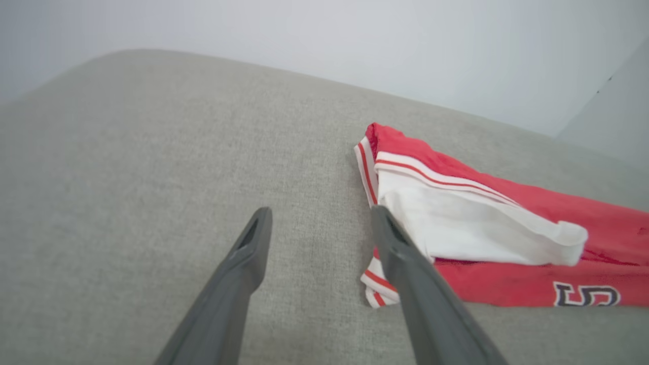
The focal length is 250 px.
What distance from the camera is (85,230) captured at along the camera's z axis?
154 mm

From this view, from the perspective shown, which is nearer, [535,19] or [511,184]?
[511,184]

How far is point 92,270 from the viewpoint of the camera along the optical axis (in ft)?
0.458

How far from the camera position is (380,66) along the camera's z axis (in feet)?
1.830

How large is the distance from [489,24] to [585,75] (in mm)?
307

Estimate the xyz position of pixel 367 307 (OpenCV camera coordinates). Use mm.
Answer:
(28, 85, 155)

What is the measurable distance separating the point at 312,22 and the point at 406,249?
1.757 feet

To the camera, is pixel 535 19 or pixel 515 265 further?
pixel 535 19

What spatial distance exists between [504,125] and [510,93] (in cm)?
26.9

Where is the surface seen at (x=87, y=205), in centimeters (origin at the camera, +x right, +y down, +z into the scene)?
(-16.1, 2.3, 16.6)

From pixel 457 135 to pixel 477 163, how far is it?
0.199ft

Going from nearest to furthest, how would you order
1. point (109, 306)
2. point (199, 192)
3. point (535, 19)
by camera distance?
point (109, 306) < point (199, 192) < point (535, 19)

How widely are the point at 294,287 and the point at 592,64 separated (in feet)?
2.713

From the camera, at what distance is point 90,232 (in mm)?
154

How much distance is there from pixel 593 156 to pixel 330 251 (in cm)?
55.6

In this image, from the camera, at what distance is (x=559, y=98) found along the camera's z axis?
60.5 cm

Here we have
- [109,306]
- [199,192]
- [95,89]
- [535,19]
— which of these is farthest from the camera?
[535,19]

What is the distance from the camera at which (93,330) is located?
12.2cm

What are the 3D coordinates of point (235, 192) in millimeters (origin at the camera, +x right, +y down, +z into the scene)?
(-67, 16, 194)

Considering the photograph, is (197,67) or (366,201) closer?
(366,201)

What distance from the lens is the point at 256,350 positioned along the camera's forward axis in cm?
13.2

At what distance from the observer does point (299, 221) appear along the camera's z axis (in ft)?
0.614

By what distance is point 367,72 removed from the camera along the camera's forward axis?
1.853ft
